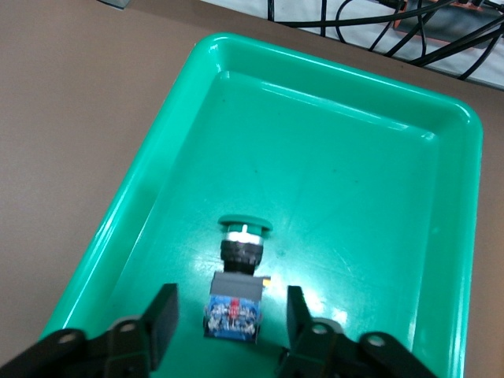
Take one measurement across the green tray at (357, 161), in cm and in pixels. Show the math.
True span ≈ 25.3 cm
Opposite edges: (122, 183), (469, 285)
Span in the image = √((469 − 122)² + (285 − 183)²) = 362 px
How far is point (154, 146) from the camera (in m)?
0.234
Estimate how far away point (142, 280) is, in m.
0.221
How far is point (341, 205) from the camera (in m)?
0.246
